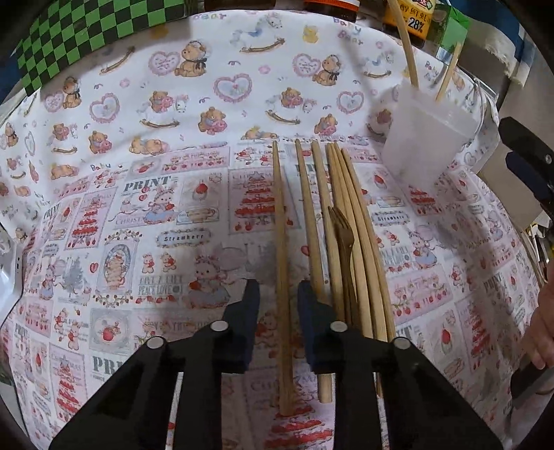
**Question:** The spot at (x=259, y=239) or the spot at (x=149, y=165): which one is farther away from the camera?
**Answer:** spot at (x=149, y=165)

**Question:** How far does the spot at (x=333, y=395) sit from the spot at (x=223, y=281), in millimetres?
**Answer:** 101

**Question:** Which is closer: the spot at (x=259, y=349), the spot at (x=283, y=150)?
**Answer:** spot at (x=259, y=349)

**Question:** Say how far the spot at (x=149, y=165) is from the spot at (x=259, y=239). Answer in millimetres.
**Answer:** 152

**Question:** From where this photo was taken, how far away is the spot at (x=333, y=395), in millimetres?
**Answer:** 94

